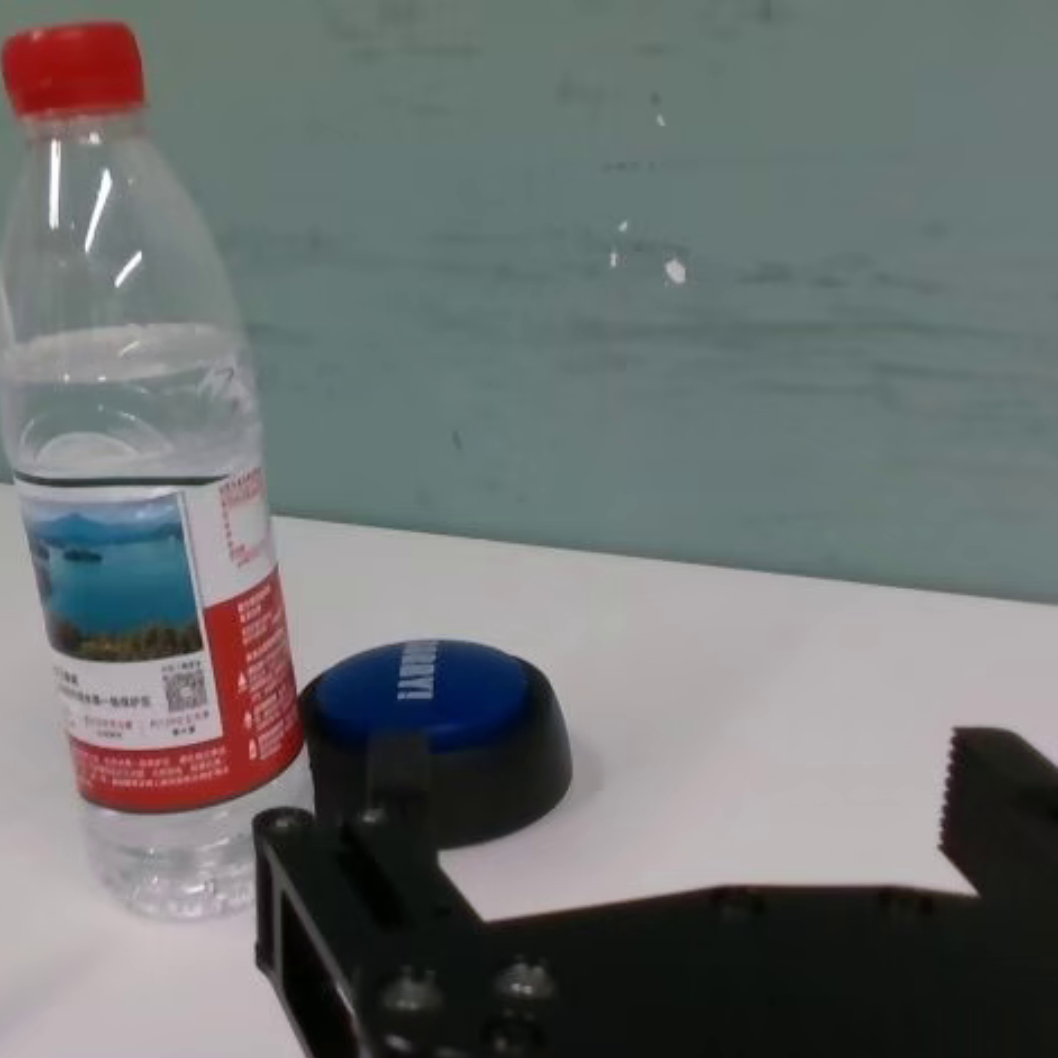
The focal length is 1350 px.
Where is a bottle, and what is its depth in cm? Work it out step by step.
Position in the image: (122, 353)
Edges: (16, 487), (261, 454)
Size in the image = sqrt((261 - 16)^2 + (487 - 454)^2) = 247 px
Physical size ≈ 6.0 cm
Distance from the camera = focal length * physical size / size in the image = 1350 * 6.0 / 247 = 32.8 cm
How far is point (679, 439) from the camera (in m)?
0.570
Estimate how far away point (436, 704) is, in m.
0.394
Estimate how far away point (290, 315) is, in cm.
65.9
